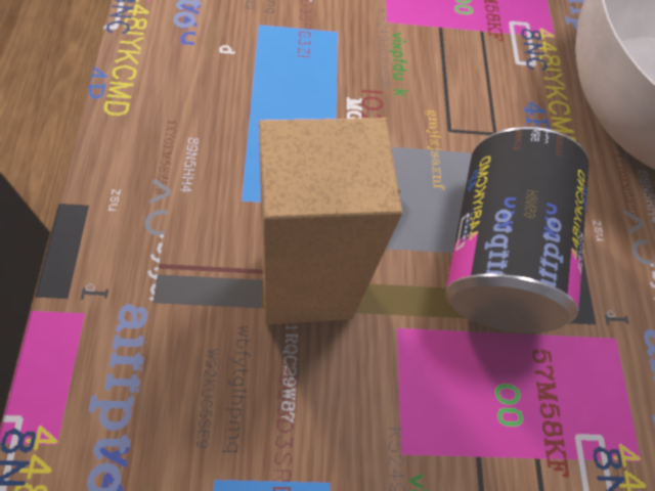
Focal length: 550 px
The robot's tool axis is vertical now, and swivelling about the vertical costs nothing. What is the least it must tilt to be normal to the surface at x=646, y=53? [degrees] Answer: 0
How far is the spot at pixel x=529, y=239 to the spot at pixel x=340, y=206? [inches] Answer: 5.3
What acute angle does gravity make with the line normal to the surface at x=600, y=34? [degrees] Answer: 88
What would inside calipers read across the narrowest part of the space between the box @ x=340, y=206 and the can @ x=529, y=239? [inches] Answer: 2.1
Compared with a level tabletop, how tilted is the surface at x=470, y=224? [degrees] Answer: 68
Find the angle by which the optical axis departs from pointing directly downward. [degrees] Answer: 25
